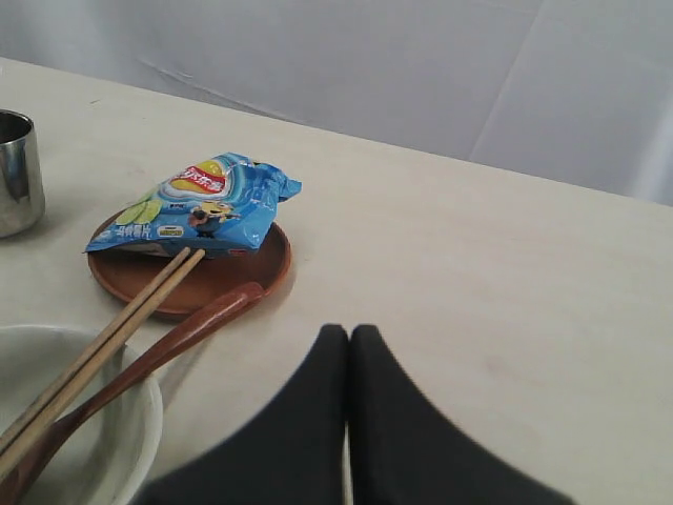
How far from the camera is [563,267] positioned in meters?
0.51

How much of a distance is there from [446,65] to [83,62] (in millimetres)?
708

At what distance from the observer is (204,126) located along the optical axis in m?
0.63

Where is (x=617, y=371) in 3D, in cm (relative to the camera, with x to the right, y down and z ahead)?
(21.3, 10.6, 39.6)

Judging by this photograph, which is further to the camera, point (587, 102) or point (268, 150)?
point (587, 102)

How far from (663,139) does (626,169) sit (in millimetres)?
70

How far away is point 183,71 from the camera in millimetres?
1025

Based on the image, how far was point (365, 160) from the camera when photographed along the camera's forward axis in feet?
2.08

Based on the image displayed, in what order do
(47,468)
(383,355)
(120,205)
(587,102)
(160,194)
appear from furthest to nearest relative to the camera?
(587,102)
(120,205)
(160,194)
(47,468)
(383,355)

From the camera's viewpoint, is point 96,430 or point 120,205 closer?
point 96,430

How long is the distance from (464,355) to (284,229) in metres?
0.19

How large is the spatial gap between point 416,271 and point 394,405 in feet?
1.25

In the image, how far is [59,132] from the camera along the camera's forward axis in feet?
1.82

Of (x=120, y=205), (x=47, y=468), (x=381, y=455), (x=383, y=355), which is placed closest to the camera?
(x=381, y=455)

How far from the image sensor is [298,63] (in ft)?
3.13

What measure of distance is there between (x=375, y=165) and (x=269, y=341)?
0.33m

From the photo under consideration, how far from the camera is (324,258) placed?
1.463ft

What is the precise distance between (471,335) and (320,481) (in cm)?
36.1

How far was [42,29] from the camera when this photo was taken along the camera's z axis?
0.99 m

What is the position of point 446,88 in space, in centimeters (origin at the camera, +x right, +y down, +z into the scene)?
(19.1, -24.6, 89.5)

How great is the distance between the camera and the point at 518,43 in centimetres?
82.5

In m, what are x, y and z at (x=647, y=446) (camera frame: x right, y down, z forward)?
(0.203, 0.140, 0.340)

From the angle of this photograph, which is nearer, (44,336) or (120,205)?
(44,336)
